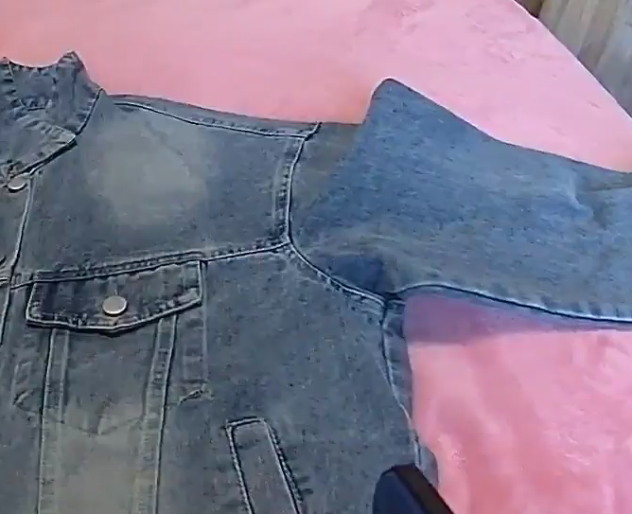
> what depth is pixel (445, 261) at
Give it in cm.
39.1 centimeters
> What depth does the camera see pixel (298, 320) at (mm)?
369 millimeters
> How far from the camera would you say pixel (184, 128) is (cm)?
51.1 centimeters
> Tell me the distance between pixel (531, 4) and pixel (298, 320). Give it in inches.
52.5 inches
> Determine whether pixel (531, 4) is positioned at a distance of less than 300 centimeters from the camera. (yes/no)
yes
